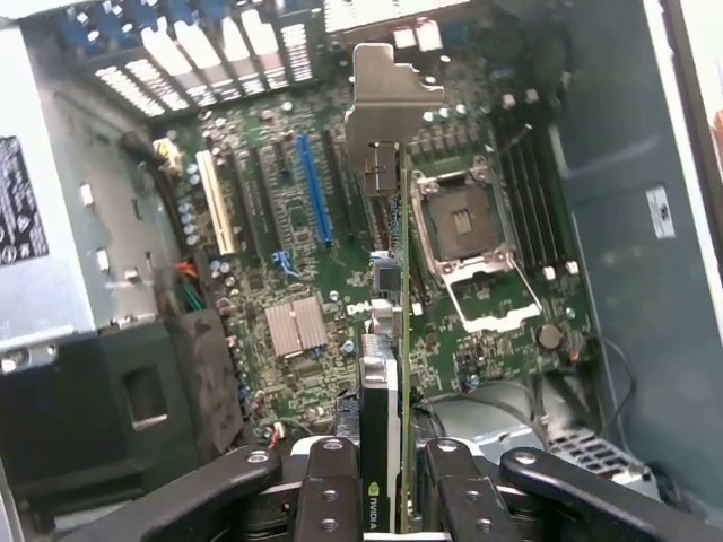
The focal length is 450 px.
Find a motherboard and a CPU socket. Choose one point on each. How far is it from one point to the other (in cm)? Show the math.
Motherboard: pixel (285, 226), depth ≈ 37.7 cm
CPU socket: pixel (465, 230), depth ≈ 38.0 cm
Offset in the image plane ≈ 15.4 cm
Depth offset = 38.0 - 37.7 = 0.3 cm
Straight-line distance = √(offset in the image plane² + depth offset²) = √(15.4² + 0.3²) = 15.4 cm
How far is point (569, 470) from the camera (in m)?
0.094
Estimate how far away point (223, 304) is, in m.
0.371
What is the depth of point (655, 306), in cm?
29.9
